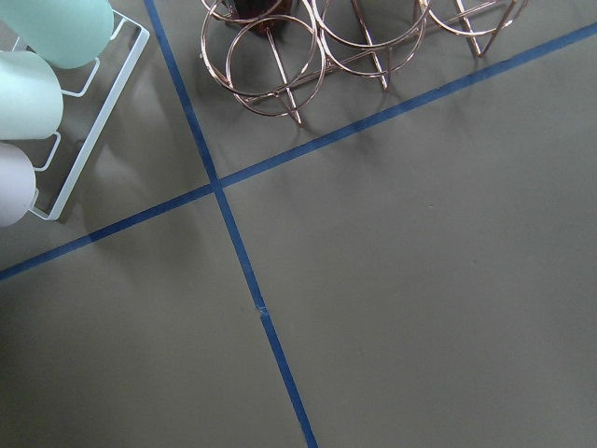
Query: So how far away from us is the point at [178, 433] in this picture (m)? Roughly is fine.
Result: Approx. 0.45 meters.
Query: Checking: how far is the point at [428, 219] from my camera right now (m)? Roughly is fine.
Result: Approx. 0.41 meters.
Query: quick q: the point at [306, 419] under 0.59 meters from the cam? Write 1 for yes and 0 for no.
Result: 1
Query: How far does the camera sit from the point at [140, 27] (m)? Roughly is fine.
Result: Approx. 0.44 meters.
Query: How far is the point at [370, 203] from me, looking through this camera (m)? Roughly is fine.
Result: Approx. 0.42 meters.
Query: does the camera sit more than 0.7 meters from the point at [31, 127]
Write 1 for yes and 0 for no.
Result: 0
Query: Estimate the true distance between the point at [306, 419] and the point at [428, 219]. In m, please. Roughly is fine.
Result: Approx. 0.23 meters.
